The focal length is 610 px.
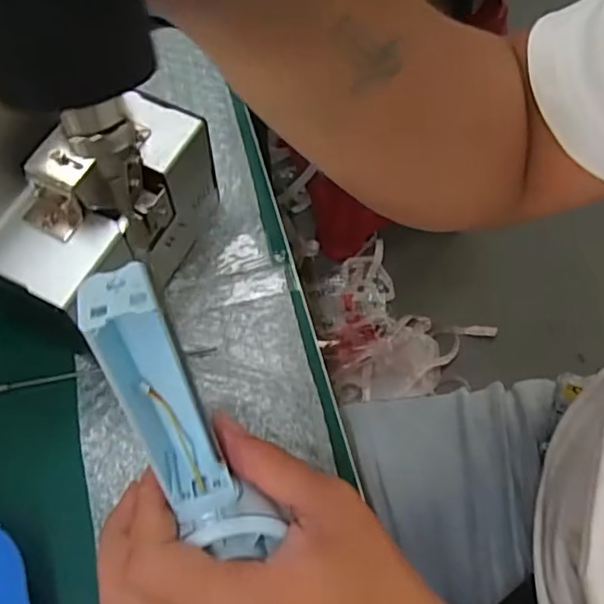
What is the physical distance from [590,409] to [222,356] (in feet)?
0.792

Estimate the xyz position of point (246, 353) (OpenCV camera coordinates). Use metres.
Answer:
(-0.031, 0.029, 0.337)

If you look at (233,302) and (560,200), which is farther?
(233,302)

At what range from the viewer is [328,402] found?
325 mm

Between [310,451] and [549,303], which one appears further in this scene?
[549,303]

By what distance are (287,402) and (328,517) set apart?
8.8cm

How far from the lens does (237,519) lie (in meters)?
0.232

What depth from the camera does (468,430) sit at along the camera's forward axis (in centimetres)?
46.6

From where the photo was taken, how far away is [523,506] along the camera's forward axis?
1.382 ft

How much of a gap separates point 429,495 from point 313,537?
0.794 feet

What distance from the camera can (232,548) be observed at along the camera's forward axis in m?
0.236

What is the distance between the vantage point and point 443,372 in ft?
3.544

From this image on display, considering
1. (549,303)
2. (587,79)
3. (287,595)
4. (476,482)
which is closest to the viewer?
(287,595)

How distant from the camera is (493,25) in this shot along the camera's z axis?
886mm

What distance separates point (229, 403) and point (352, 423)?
21.7 centimetres

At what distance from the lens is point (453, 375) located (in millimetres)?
1080

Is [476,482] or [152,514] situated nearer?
[152,514]

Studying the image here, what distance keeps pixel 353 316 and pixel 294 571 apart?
3.017ft

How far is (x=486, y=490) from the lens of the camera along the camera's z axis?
0.438 m

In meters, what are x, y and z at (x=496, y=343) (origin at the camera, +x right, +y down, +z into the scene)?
(0.359, 0.077, 1.117)

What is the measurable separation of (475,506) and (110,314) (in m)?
0.341

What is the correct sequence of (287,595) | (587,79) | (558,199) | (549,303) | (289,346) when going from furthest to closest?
1. (549,303)
2. (289,346)
3. (558,199)
4. (587,79)
5. (287,595)

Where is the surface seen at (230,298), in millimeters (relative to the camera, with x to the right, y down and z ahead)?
(-42, -2, 353)
